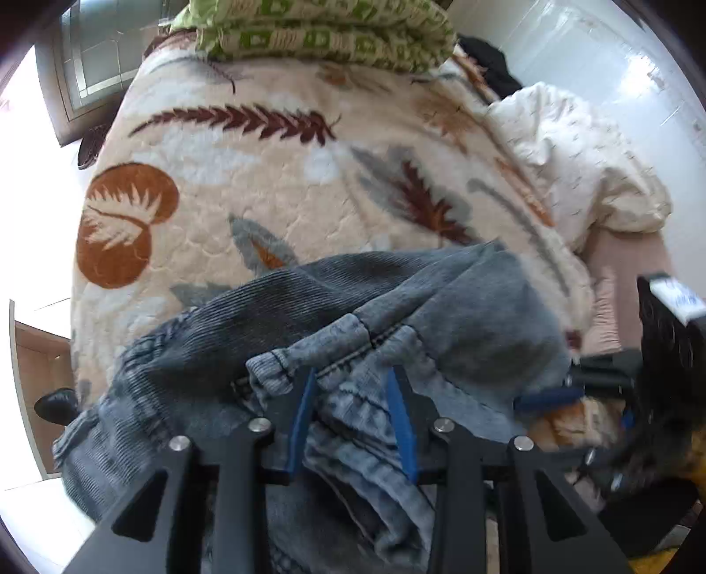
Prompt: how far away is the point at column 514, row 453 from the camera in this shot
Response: ~61 millimeters

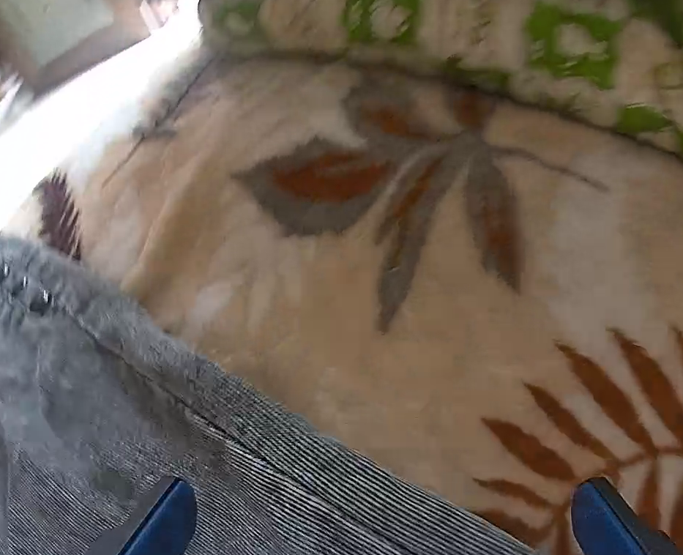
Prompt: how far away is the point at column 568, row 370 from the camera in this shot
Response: ~129 millimeters

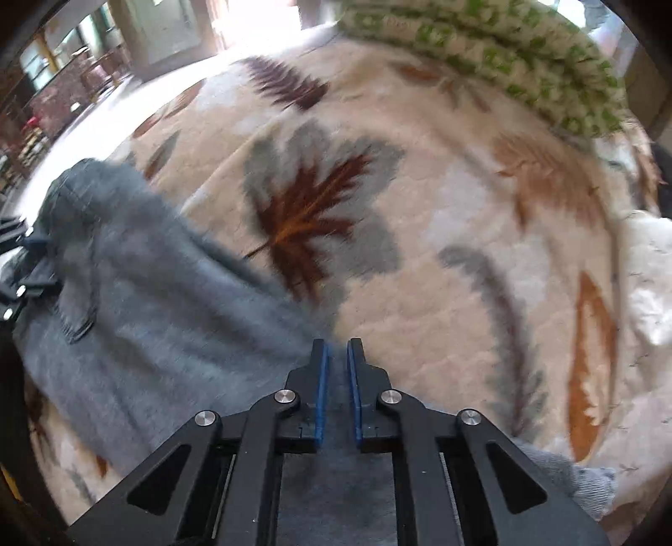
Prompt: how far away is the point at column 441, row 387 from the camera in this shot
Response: ~127 millimeters

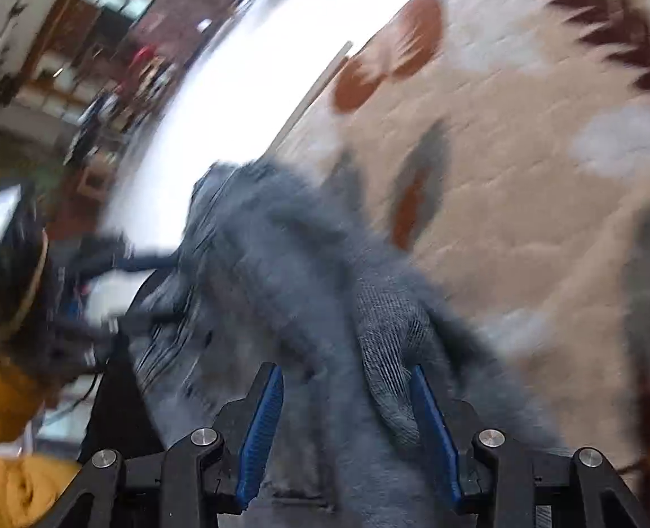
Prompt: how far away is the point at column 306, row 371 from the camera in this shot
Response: ~122 millimeters

